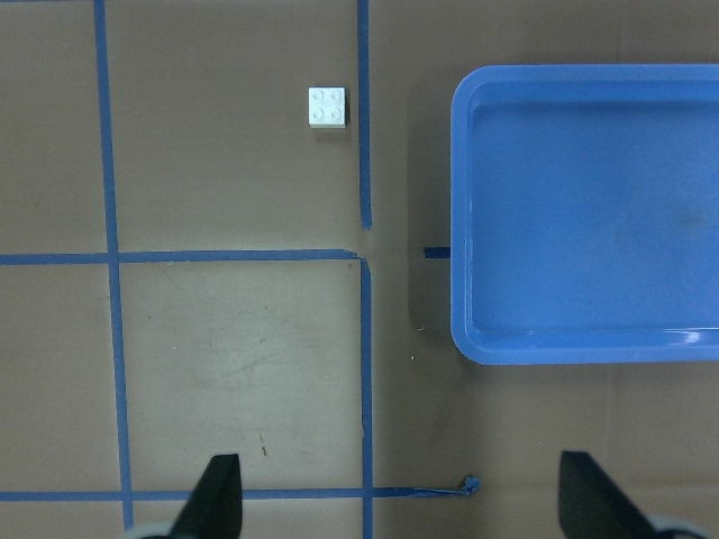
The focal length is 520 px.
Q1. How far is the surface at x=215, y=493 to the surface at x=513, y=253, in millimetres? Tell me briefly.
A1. Best guess: 421 mm.

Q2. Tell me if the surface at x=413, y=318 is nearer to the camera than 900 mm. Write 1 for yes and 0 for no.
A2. 1

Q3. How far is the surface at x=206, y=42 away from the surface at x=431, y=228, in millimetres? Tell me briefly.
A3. roughly 270 mm

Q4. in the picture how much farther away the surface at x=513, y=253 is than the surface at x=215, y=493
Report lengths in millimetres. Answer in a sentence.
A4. I'd say 375 mm.

